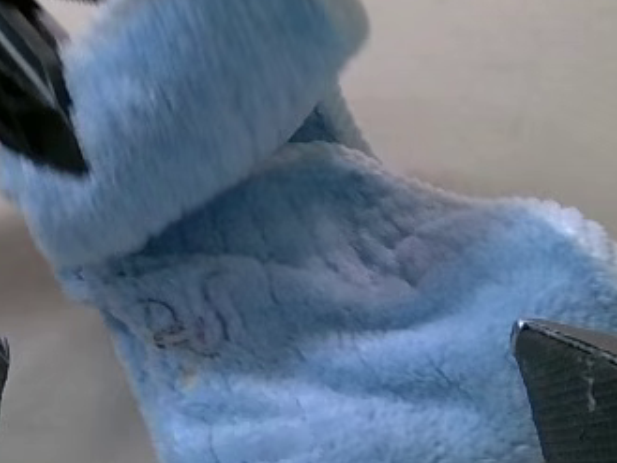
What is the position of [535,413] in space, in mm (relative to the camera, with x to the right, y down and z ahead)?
(29, 24, 100)

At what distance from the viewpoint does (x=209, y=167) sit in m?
0.189

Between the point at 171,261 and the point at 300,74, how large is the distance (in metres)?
0.069

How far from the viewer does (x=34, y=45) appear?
0.601ft

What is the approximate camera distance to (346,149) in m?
0.238

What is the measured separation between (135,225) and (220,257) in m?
0.034

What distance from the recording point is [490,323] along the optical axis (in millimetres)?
180

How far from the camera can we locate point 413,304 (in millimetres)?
198

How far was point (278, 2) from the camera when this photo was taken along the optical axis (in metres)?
0.175

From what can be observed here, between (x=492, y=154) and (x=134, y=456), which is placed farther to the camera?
(x=492, y=154)

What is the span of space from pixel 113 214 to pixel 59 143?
0.073ft

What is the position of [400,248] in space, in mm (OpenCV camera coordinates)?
(25, 5, 213)

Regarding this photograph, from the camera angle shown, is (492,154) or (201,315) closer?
(201,315)

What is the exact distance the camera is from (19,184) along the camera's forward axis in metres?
0.191

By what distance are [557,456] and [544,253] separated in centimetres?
9.6

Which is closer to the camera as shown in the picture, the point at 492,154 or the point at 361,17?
the point at 361,17

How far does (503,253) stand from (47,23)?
5.38 inches

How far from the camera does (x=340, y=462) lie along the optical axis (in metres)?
0.164

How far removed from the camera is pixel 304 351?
19.5 cm

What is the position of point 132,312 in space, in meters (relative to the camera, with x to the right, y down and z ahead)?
(-0.051, 0.023, 0.209)

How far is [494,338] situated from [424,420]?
2.5cm
